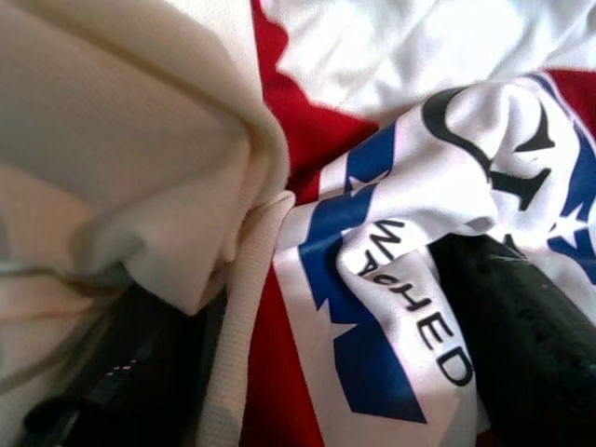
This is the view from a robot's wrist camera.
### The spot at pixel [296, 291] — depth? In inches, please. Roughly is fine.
3 in

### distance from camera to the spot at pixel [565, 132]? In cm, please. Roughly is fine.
9 cm

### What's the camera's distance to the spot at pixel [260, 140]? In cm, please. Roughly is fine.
7 cm

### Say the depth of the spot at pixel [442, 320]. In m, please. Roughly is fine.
0.09 m

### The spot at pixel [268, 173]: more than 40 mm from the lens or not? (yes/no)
yes

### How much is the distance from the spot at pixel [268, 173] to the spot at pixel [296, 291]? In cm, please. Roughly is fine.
2 cm

